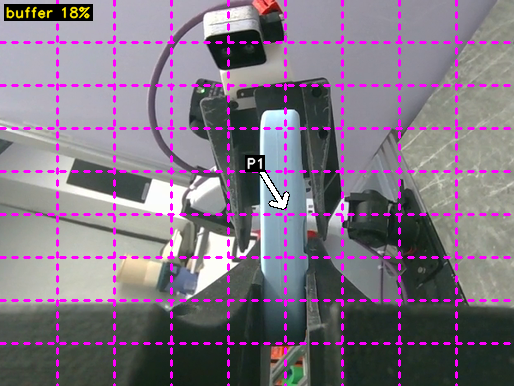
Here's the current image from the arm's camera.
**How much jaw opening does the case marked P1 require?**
13 mm

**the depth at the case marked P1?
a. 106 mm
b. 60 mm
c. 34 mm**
a

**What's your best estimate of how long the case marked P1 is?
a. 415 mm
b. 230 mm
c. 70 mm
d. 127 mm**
c

